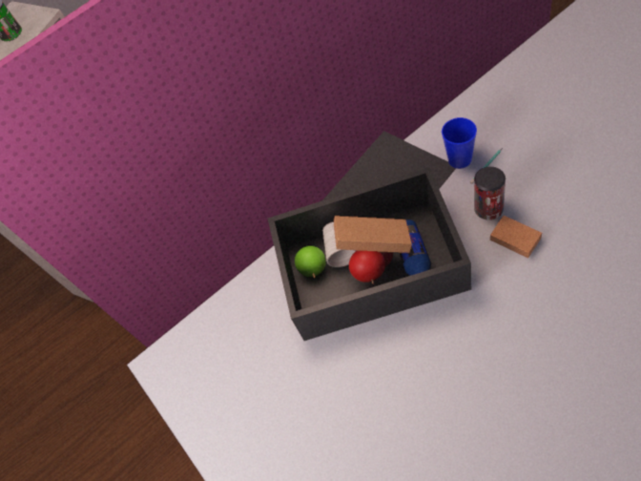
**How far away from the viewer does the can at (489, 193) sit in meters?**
~1.36 m

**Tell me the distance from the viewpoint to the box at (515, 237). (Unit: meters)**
~1.39 m

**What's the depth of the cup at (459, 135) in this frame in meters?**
~1.52 m

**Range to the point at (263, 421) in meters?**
~1.31 m

